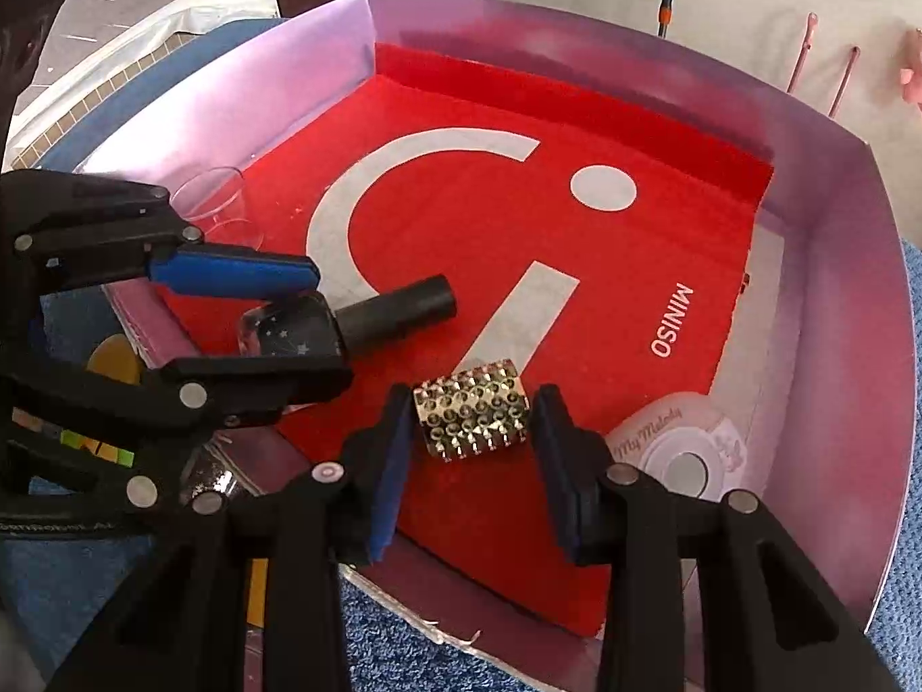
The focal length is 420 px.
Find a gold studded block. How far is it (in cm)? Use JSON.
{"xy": [473, 412], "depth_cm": 10.5}
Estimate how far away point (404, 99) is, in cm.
23.6
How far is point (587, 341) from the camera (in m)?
0.14
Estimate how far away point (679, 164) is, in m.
0.18
